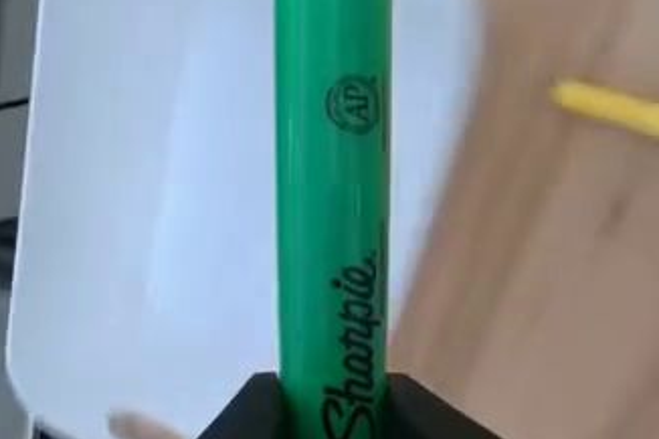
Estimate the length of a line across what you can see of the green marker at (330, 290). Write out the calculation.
Real span ≈ 1.5 cm
Opposite edges: (277, 290), (387, 290)
Span in pixels = 387 − 277 = 110 px
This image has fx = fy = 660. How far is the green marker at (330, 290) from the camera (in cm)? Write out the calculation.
Depth = focal length × real span ÷ span in pixels = 660 × 1.5 ÷ 110 = 9.0 cm
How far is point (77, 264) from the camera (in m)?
0.262
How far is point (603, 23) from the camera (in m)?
0.205
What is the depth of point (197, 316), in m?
0.293
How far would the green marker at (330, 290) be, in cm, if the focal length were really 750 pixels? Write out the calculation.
Depth = focal length × real span ÷ span in pixels = 750 × 1.5 ÷ 110 = 10.2 cm
